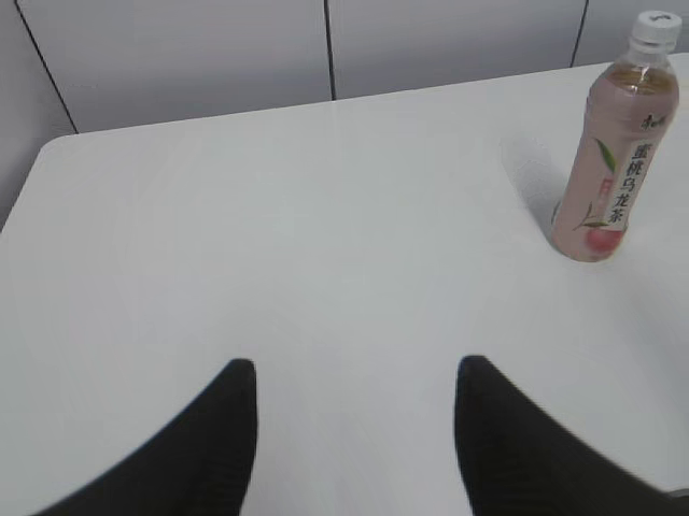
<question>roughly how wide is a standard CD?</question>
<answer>A standard CD is 12 cm across.</answer>
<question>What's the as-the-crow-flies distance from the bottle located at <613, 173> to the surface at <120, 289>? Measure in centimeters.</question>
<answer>43.9cm</answer>
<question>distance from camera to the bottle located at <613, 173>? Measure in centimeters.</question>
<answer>42.5cm</answer>
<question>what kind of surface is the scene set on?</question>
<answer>a plain white tabletop</answer>
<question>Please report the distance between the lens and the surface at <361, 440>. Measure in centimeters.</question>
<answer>37.4cm</answer>
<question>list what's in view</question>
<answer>pink tea bottle, white table, grey panels, dark gripper fingers</answer>
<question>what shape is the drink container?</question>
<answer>It's a tall, roughly cylindrical shape that narrows to a capped neck.</answer>
